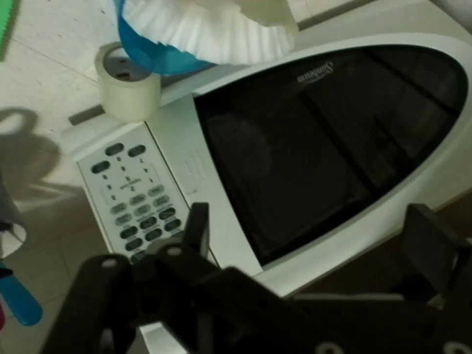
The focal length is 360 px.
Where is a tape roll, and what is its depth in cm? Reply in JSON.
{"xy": [128, 91], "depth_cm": 31.8}
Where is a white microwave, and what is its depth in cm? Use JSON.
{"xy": [234, 216], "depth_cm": 30.9}
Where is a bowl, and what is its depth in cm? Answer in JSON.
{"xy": [153, 54], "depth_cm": 31.0}
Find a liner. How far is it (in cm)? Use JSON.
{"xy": [220, 37], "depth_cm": 26.2}
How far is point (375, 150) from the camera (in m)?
0.374
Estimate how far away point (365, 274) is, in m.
0.722
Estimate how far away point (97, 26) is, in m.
0.307
